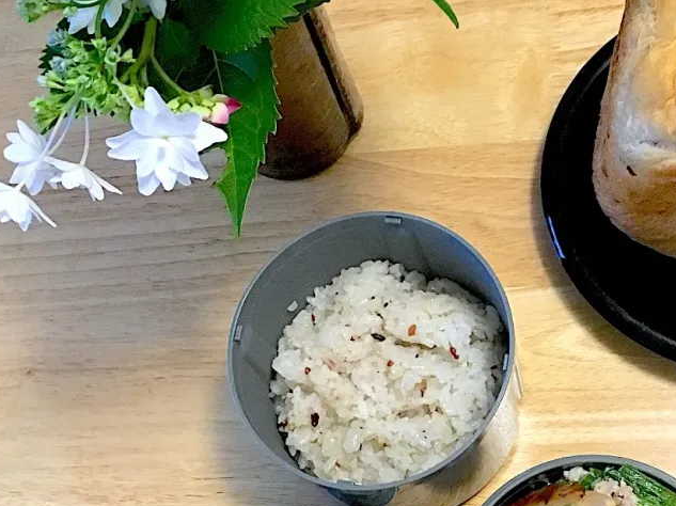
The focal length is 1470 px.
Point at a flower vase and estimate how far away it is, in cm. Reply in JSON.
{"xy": [310, 100], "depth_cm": 58.4}
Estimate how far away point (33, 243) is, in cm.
65.5
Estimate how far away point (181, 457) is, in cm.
61.6
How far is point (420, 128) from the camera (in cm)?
64.5
